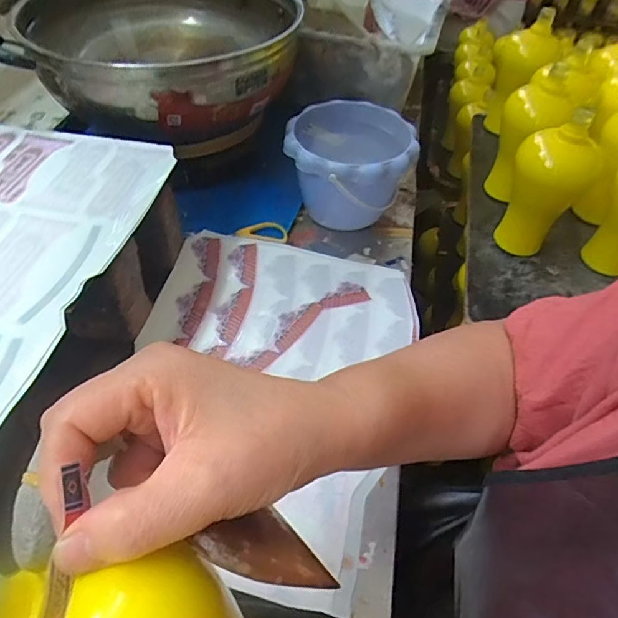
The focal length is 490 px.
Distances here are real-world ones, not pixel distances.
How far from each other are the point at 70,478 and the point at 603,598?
213mm

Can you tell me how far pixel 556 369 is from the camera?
28.2cm

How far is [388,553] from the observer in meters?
0.384

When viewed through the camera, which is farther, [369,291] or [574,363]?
[369,291]

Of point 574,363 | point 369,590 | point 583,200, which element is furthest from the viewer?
point 583,200

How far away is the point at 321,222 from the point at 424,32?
34.9 centimetres

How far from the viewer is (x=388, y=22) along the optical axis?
29.77 inches

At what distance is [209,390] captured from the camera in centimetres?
19.1

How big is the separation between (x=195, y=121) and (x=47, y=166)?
0.160 meters

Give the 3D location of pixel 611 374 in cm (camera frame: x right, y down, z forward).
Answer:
(15.2, 3.3, 24.4)

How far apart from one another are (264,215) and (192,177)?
10.5cm

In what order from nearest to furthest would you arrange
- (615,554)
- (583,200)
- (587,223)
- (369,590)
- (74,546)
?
1. (74,546)
2. (615,554)
3. (369,590)
4. (583,200)
5. (587,223)

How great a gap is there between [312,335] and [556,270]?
0.423 m

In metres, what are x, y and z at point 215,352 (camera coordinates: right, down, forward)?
(-0.096, 0.045, 0.501)

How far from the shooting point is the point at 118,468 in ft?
0.716

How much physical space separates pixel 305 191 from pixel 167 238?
191mm

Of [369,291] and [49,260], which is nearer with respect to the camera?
[49,260]

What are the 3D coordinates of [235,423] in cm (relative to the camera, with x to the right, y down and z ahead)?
(-2.8, 4.4, 18.5)

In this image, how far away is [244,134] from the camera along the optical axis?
2.017ft

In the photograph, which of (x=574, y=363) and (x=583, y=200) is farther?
(x=583, y=200)

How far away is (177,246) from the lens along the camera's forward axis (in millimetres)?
539

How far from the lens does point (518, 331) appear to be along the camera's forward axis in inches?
12.66

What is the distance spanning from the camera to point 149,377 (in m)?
0.186
